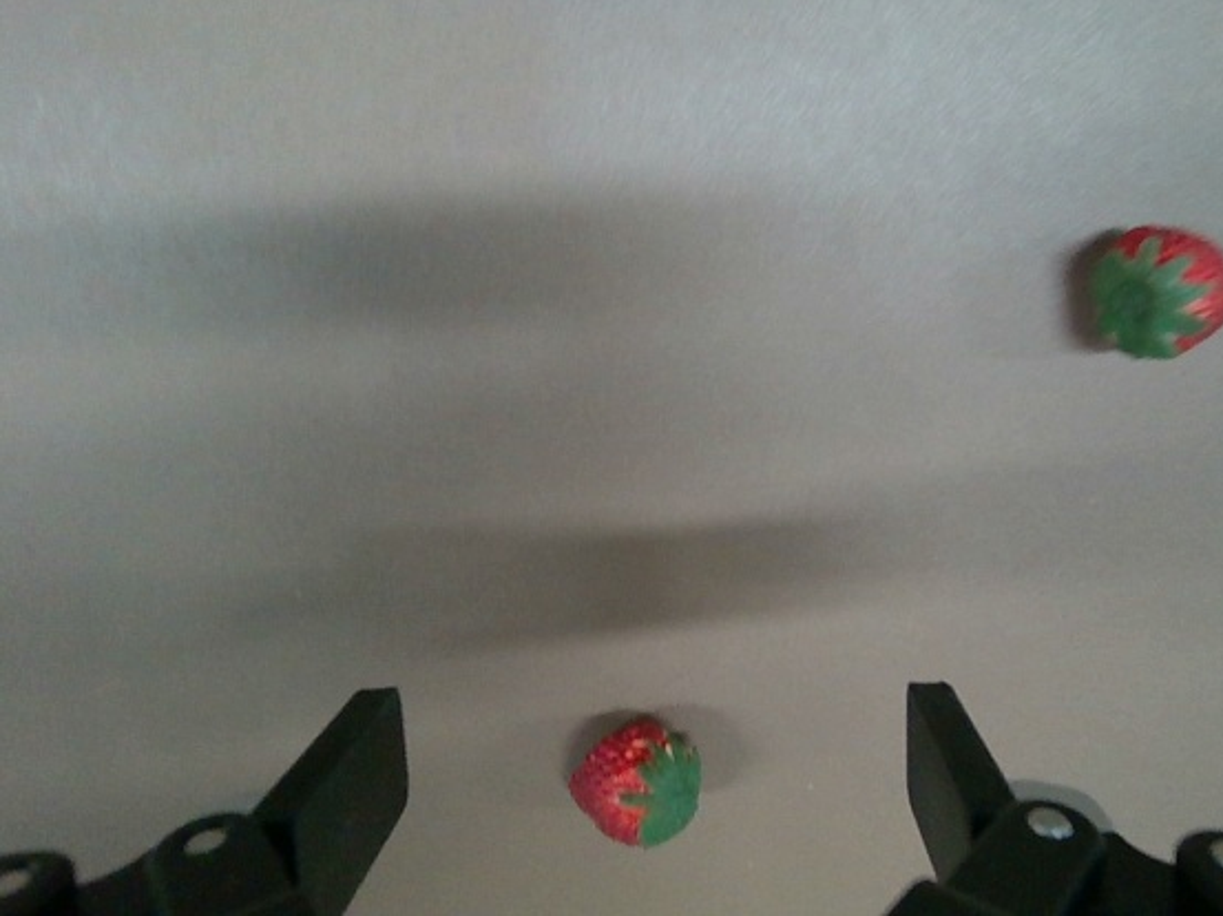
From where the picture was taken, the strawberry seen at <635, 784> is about 23.5 cm away.
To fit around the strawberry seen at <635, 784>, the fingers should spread 3.3 cm.
